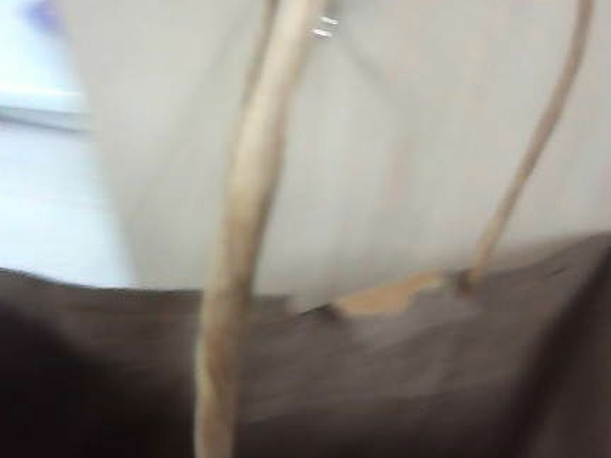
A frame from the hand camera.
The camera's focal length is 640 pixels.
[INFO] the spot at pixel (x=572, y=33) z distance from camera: 162 mm
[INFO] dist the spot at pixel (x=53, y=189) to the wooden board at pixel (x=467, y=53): 352 mm
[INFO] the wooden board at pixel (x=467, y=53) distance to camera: 172 mm
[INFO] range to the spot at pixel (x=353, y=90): 190 mm
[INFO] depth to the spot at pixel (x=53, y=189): 447 mm
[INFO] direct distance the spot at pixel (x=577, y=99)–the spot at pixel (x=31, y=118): 414 mm
